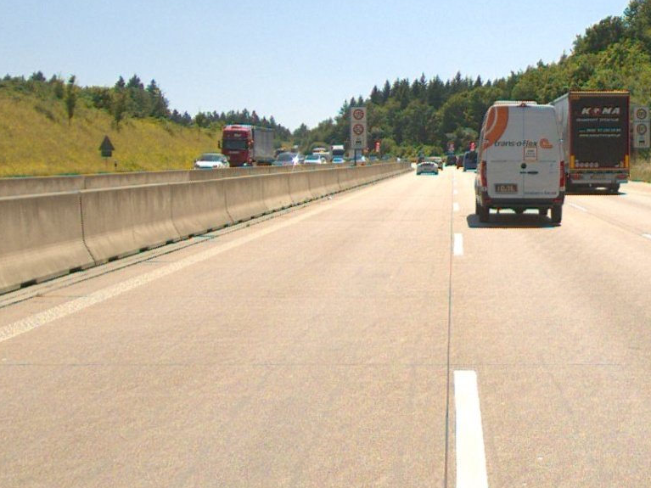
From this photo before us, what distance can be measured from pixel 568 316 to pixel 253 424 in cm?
569

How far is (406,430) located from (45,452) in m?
1.90

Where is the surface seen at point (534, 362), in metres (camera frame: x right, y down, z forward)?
(1.53, 0.84, 10.06)

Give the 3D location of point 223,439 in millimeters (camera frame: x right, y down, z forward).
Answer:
(-541, 1005, 7686)

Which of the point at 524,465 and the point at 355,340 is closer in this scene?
the point at 524,465

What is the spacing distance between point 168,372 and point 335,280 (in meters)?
7.13

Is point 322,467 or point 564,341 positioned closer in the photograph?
point 322,467

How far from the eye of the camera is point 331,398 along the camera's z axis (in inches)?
346

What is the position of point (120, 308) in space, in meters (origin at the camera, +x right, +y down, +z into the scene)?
(-2.01, 0.60, 14.13)

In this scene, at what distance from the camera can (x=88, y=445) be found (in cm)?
756

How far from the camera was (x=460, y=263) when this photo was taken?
19303mm

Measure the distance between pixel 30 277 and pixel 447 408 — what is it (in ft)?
31.4

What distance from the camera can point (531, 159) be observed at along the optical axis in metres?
29.2

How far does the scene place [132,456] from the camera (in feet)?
23.8

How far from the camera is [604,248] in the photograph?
22.3 metres

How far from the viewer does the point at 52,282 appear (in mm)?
17314

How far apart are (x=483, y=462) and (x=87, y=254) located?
13080 mm

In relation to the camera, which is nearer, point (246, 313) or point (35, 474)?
point (35, 474)

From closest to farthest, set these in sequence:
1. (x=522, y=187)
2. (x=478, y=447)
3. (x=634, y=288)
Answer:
(x=478, y=447), (x=634, y=288), (x=522, y=187)

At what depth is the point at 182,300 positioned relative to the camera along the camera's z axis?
14.9 m

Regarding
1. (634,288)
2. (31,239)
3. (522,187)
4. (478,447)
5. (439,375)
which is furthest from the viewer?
(522,187)

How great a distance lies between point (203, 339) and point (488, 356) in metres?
2.53

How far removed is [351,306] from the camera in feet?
46.2
